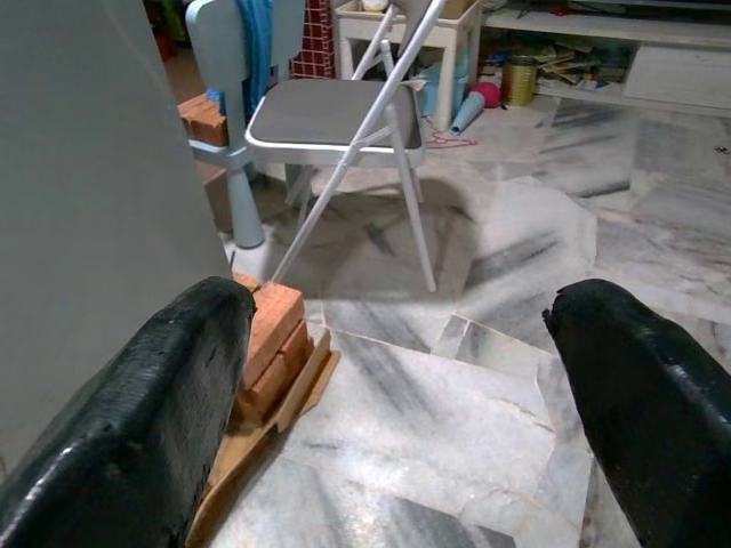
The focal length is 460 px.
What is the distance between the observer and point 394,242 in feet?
4.184

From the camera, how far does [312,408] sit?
2.975 feet

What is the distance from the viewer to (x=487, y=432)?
86.8 cm

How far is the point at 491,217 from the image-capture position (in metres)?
1.348

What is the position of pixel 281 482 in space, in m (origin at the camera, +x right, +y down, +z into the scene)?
(-0.148, 0.372, 0.806)

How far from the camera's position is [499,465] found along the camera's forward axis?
824mm

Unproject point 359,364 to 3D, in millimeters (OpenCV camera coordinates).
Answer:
(-14, 203, 982)

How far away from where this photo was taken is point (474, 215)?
136.0 cm

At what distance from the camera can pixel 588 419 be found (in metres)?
0.088

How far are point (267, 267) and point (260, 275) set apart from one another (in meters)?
0.031

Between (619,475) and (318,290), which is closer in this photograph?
(619,475)

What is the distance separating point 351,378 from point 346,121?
21.15 inches

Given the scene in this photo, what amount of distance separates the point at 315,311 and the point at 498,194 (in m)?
0.707

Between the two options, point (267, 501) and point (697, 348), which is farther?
point (267, 501)

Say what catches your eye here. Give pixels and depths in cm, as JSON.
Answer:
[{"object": "blue chair", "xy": [230, 47], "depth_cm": 97.7}]

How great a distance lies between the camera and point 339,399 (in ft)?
3.023

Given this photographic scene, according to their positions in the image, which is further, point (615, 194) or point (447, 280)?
point (615, 194)

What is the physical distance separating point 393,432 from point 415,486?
0.105 m
